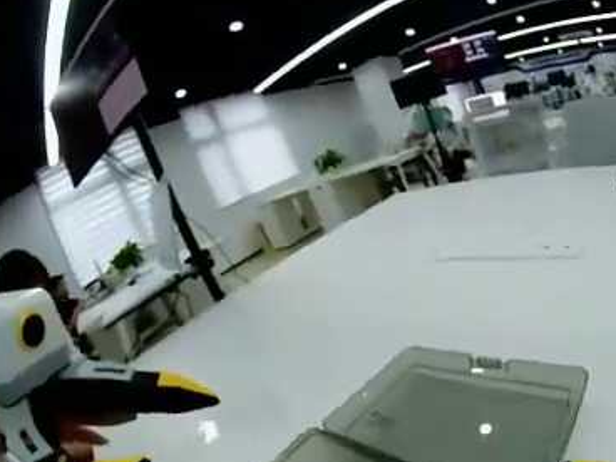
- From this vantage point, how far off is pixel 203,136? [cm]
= 505.1
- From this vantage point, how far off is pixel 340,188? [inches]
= 156.6
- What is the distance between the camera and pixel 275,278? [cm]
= 82.8
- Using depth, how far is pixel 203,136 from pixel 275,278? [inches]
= 186.8
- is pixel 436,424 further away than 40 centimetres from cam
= no
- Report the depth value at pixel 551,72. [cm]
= 457.7
